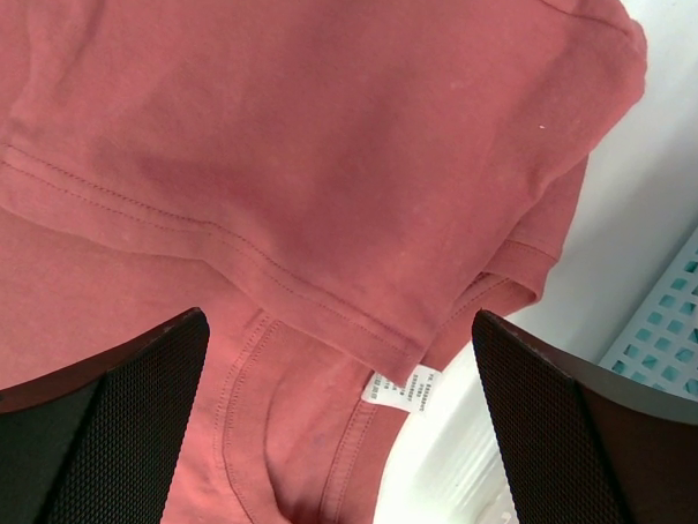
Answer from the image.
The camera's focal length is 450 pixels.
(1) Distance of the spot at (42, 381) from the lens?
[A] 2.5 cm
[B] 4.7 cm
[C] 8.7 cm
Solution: C
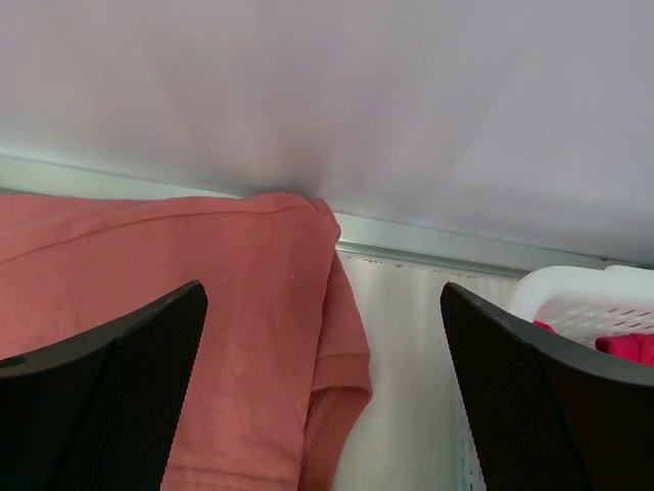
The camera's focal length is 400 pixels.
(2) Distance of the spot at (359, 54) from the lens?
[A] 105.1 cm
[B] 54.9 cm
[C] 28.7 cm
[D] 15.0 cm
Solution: D
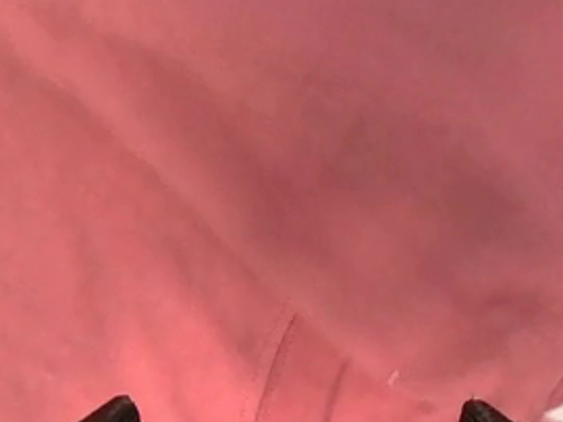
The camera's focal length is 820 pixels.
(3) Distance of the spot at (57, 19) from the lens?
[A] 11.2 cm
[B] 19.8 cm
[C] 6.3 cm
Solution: B
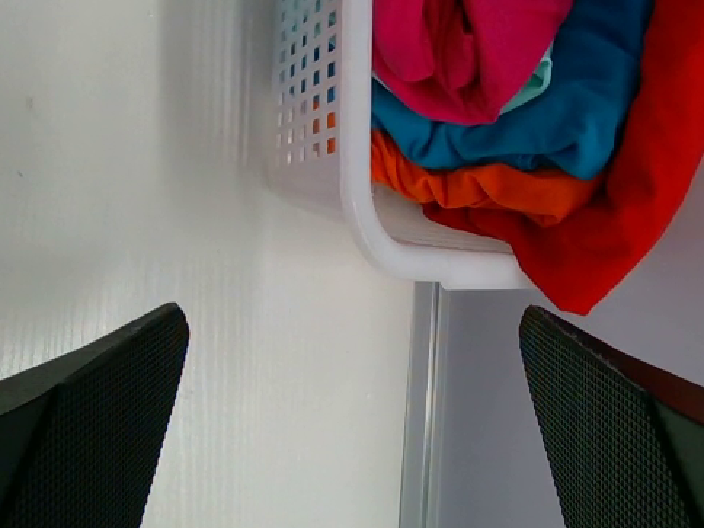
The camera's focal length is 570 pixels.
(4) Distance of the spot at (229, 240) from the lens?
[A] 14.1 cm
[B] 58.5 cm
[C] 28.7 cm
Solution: C
